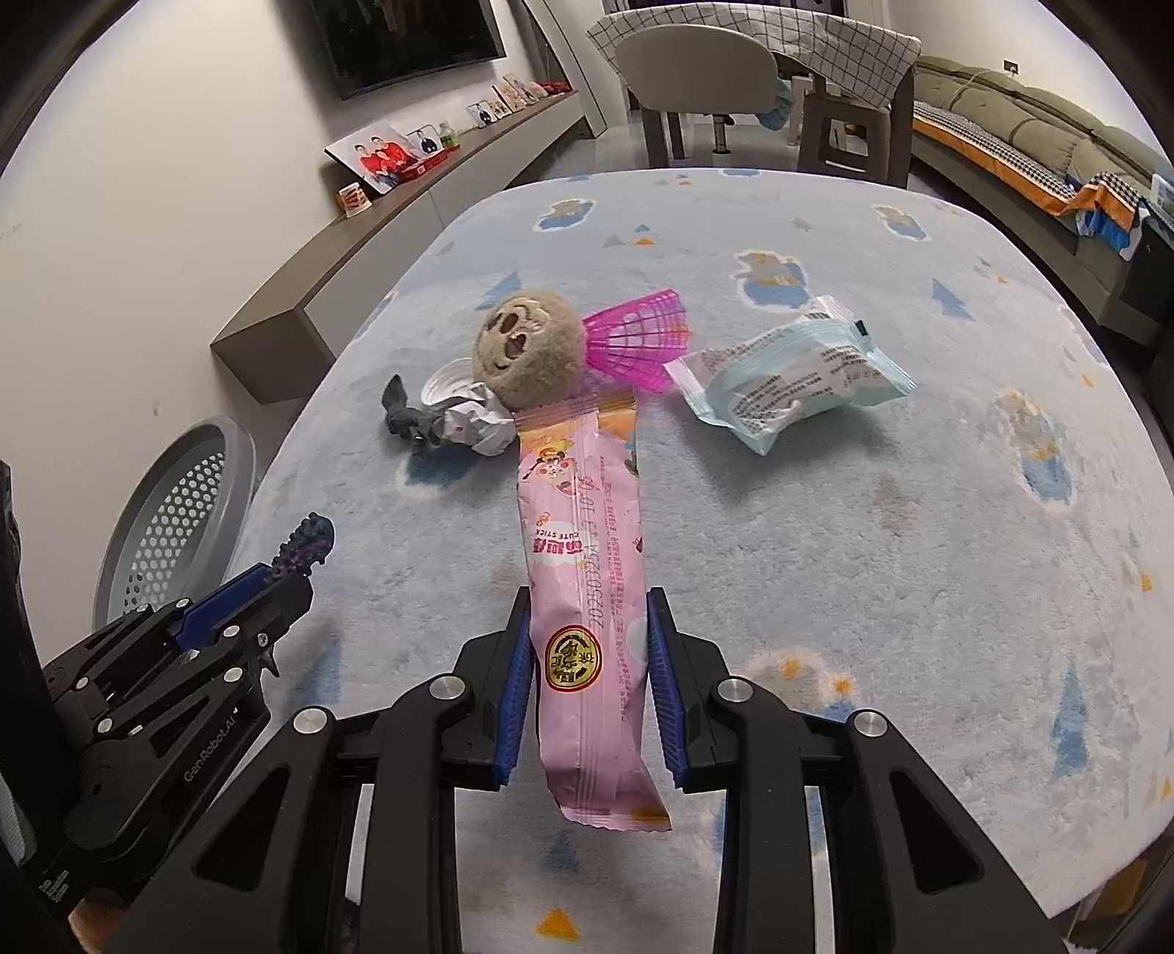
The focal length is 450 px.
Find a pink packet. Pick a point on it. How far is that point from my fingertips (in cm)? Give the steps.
Where the fingertips would meet: pixel (592, 625), depth ≈ 12.9 cm
Pink packet: pixel (577, 472), depth ≈ 12.6 cm
Forward = object depth - fingertip depth = 12.6 - 12.9 = -0.3 cm
Right of the fingertips ≈ -0.4 cm
Down from the fingertips ≈ -4.4 cm
Total distance = √(forward² + right² + down²) = √((-0.3)² + (-0.4)² + (-4.4)²) = 4.4 cm
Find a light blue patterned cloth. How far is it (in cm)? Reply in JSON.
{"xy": [955, 558], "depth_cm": 14.9}
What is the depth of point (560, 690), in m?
0.093
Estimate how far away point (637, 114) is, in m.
2.634
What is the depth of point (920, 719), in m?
0.120
